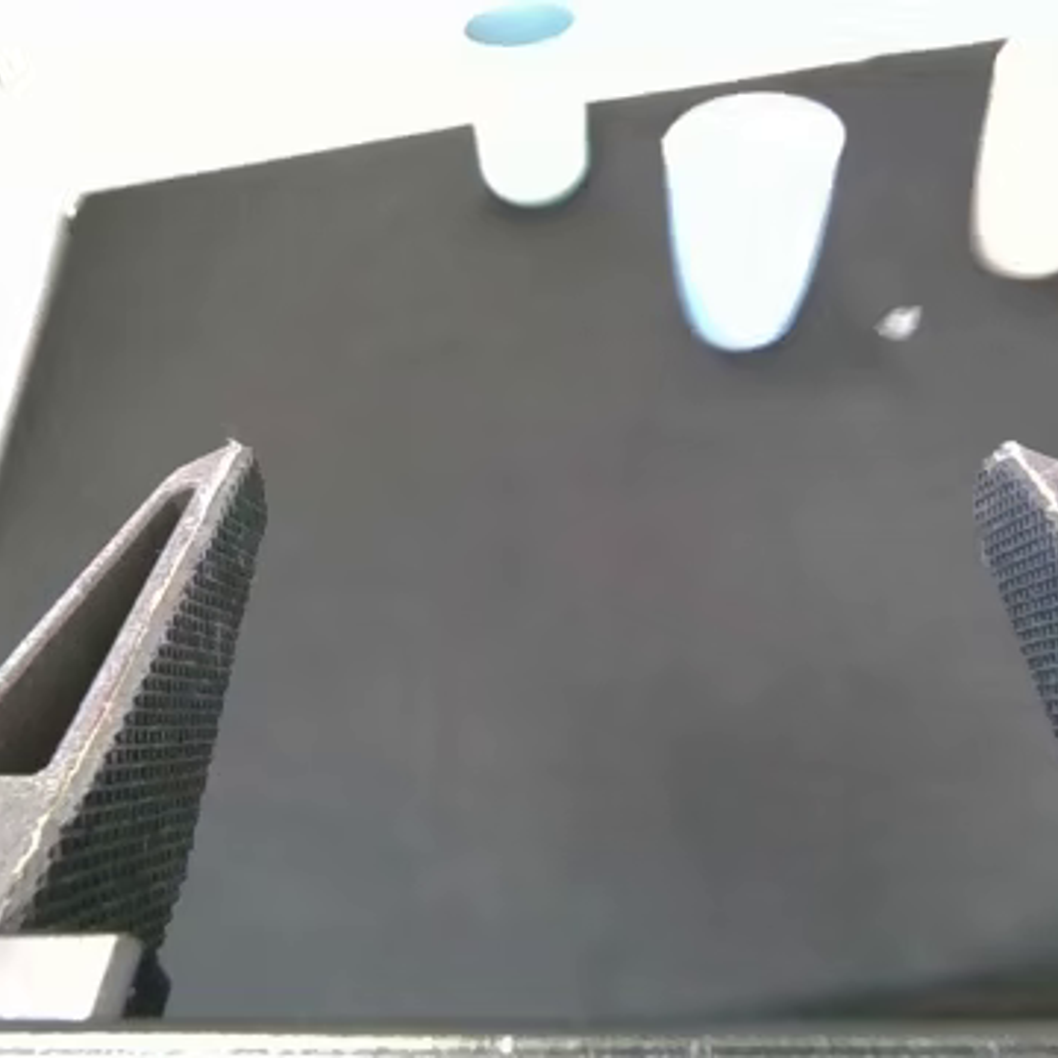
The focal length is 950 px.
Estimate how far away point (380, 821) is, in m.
0.347
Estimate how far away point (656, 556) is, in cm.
41.0
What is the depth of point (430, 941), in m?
0.317
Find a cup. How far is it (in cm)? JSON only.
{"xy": [756, 145], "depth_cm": 46.0}
